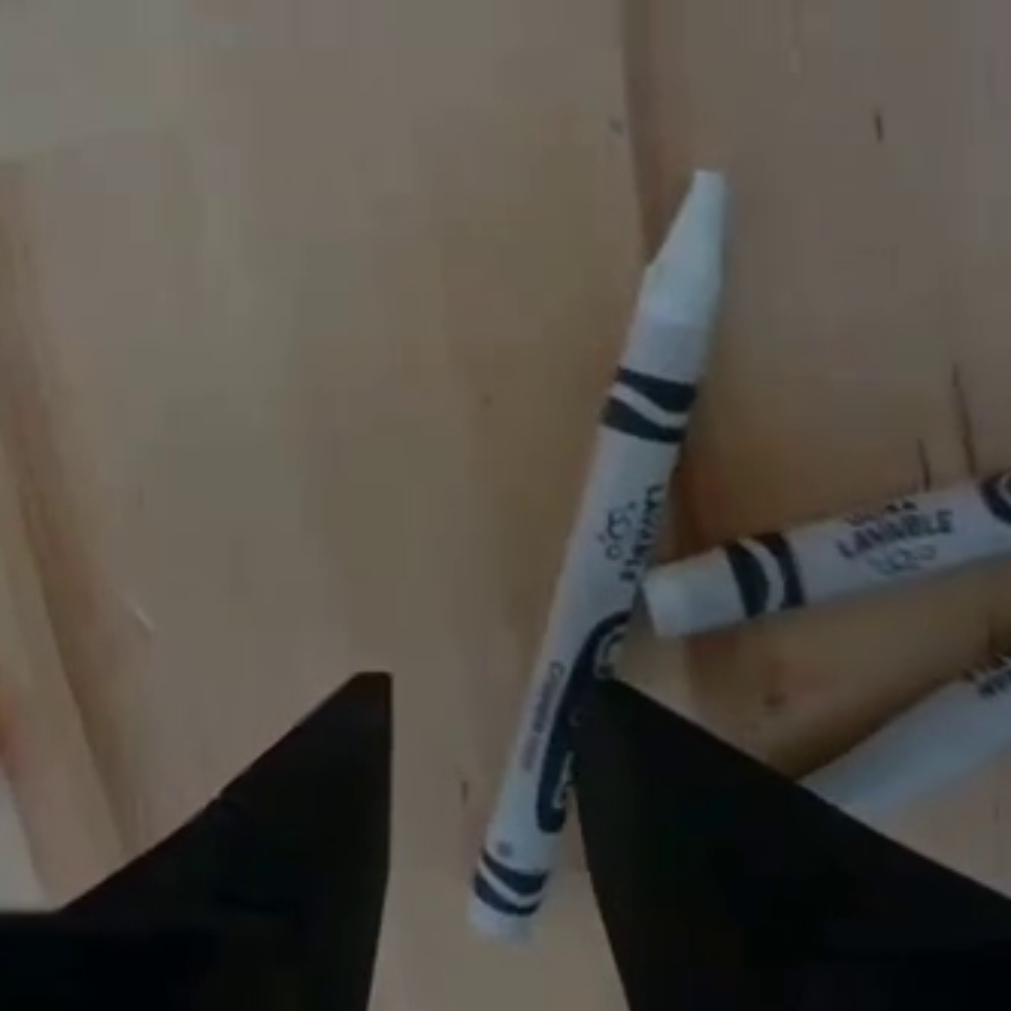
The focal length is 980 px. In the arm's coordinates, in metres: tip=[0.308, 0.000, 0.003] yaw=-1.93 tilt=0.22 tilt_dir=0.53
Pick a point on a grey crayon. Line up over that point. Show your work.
Grey crayon: pixel (603, 546)
Spot straight below the gripper: (501, 690)
Offset right in the picture ≈ 0.011 m
Offset up in the picture ≈ 0.019 m
Picture right, in the arm's axes = (cos(yaw), sin(yaw)) = (cos(-1.93), sin(-1.93)) = (-0.352, -0.936)
Picture up, in the arm's axes = (-sin(yaw), cos(yaw)) = (0.936, -0.352)
Move = offset right · picture right + offset up · picture up = 0.011 · (-0.352, -0.936) + 0.019 · (0.936, -0.352) = (0.014, -0.017) m
Goal = tip + move = (0.308, 0.000) + (0.014, -0.017) = (0.322, -0.017) m
Length of the move = √(0.014² + (-0.017)²) = 0.022 m
Already lined up (within 0.02 m)? 0.022 ≥ 0.02, so no
